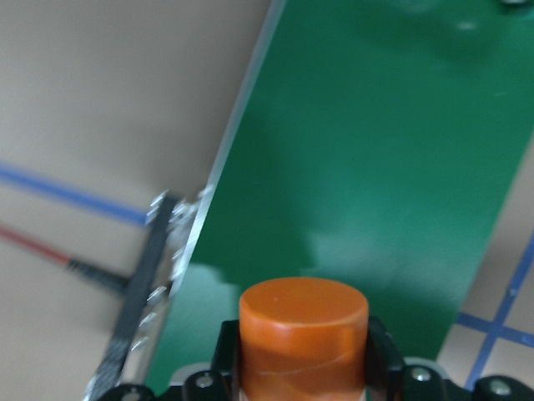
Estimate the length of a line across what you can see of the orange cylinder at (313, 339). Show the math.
Real size ≈ 4.2 cm
Edge pixels: (241, 339), (365, 339)
Size in the image = 365 - 241 = 124 px
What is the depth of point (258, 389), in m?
0.13
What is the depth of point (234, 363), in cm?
12.6
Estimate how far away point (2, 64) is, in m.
0.24
